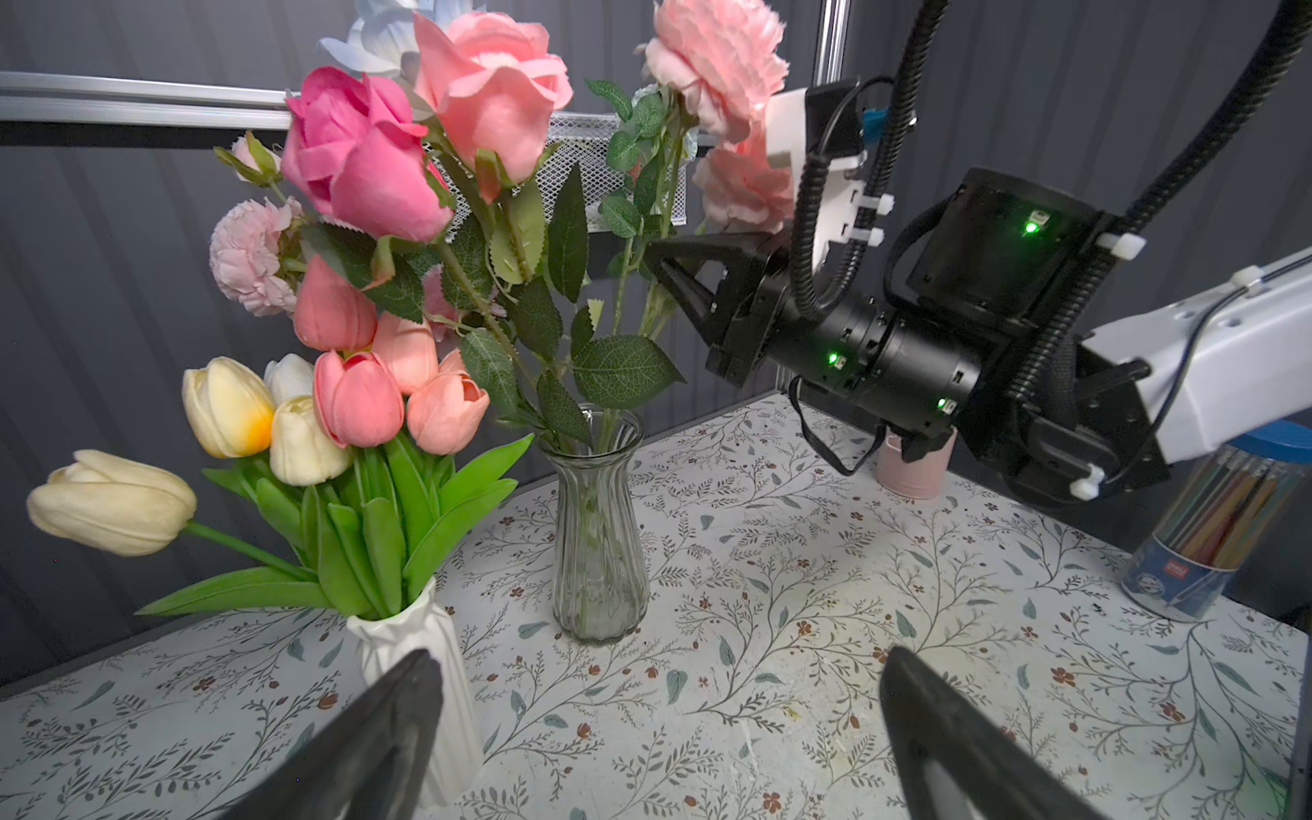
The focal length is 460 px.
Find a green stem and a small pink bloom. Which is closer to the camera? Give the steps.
Green stem: at (307, 576), depth: about 25.1 cm
Small pink bloom: at (357, 394), depth: about 21.1 cm
Depths: 21.1 < 25.1
Closer: small pink bloom
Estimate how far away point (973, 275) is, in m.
0.216
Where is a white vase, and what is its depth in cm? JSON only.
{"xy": [421, 627], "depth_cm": 29.3}
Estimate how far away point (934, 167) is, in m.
0.702
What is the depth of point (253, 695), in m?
0.421
